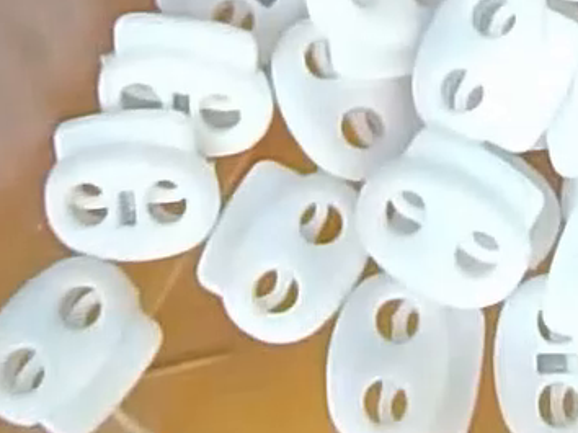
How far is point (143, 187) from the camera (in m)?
0.136
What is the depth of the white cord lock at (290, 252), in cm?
13.8
